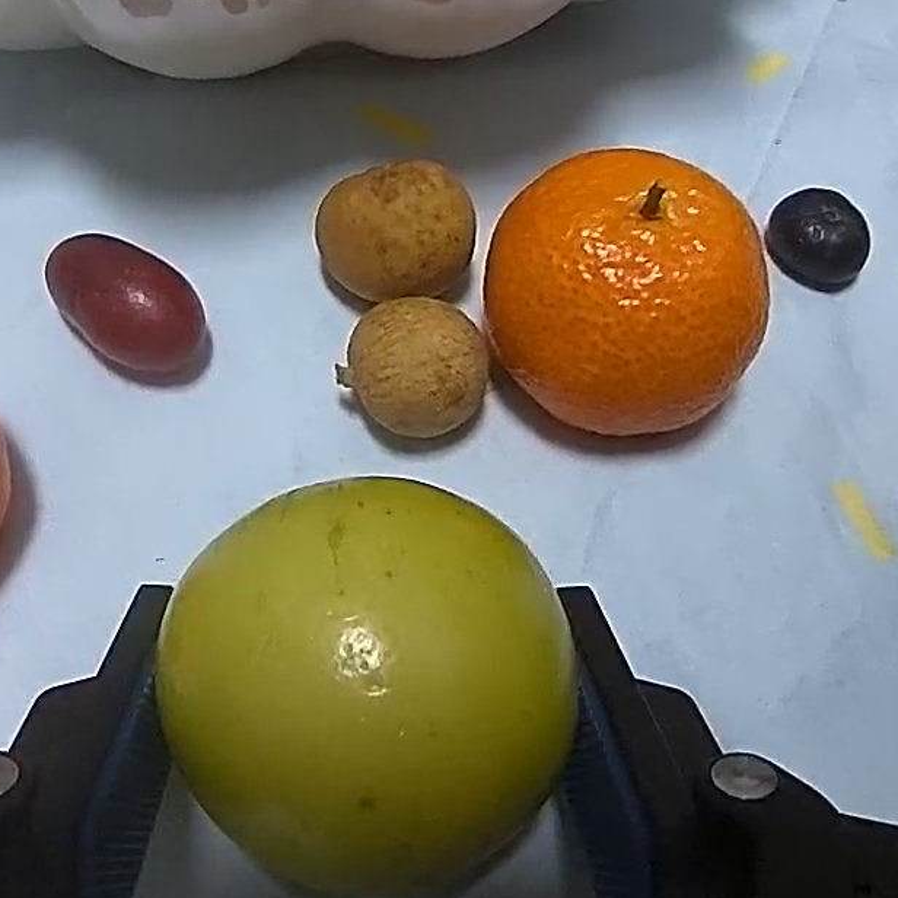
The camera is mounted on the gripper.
The estimated width of the brown oval fruit located at (118, 293) is 1.9 cm.
For the brown oval fruit located at (118, 293) versus the green apple located at (360, 662), the deeper object is the brown oval fruit.
